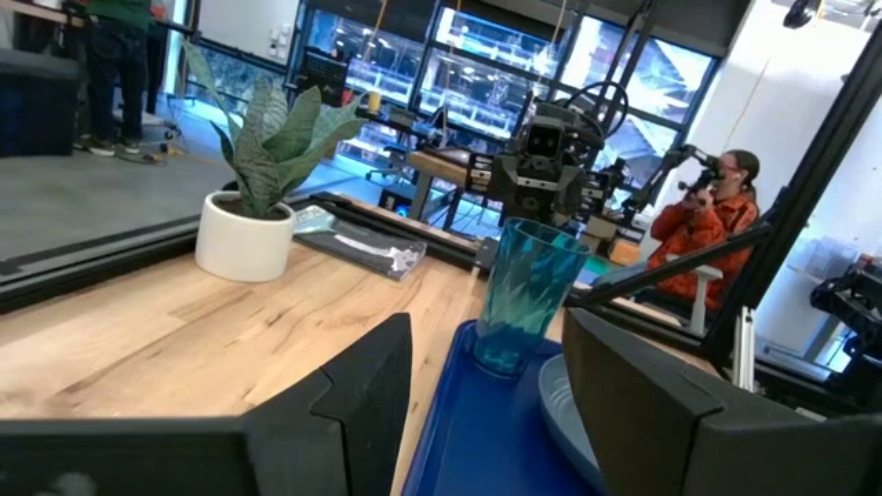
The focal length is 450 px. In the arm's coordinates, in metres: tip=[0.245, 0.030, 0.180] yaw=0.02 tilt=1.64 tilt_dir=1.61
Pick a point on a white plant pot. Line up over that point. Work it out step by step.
White plant pot: pixel (243, 245)
Where the gripper would land: below the image
Gap right in the image ≈ -0.192 m
Gap up in the image ≈ 0.364 m
Image right, in the arm's axes = (cos(yaw), sin(yaw)) = (cos(0.02), sin(0.02)) = (1.000, 0.020)
Image up, in the arm's axes = (-sin(yaw), cos(yaw)) = (-0.020, 1.000)
Move = gap right × image right + gap up × image up = -0.192 × (1.000, 0.020) + 0.364 × (-0.020, 1.000) = (-0.199, 0.360) m
Target = tip + move = (0.245, 0.030) + (-0.199, 0.360) = (0.046, 0.390) m
Distance to move = √((-0.199)² + 0.360²) = 0.411 m
Lined up before moving (within 0.02 m)? 0.411 ≥ 0.02, so no
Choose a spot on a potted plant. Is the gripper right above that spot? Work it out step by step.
Potted plant: pixel (273, 149)
Where the gripper would land: below the image
Gap right in the image ≈ -0.188 m
Gap up in the image ≈ 0.379 m
Image right, in the arm's axes = (cos(yaw), sin(yaw)) = (cos(0.02), sin(0.02)) = (1.000, 0.020)
Image up, in the arm's axes = (-sin(yaw), cos(yaw)) = (-0.020, 1.000)
Move = gap right × image right + gap up × image up = -0.188 × (1.000, 0.020) + 0.379 × (-0.020, 1.000) = (-0.196, 0.375) m
Target = tip + move = (0.245, 0.030) + (-0.196, 0.375) = (0.049, 0.405) m
Distance to move = √((-0.196)² + 0.375²) = 0.423 m
Lined up (within 0.02 m)? 0.423 ≥ 0.02, so no
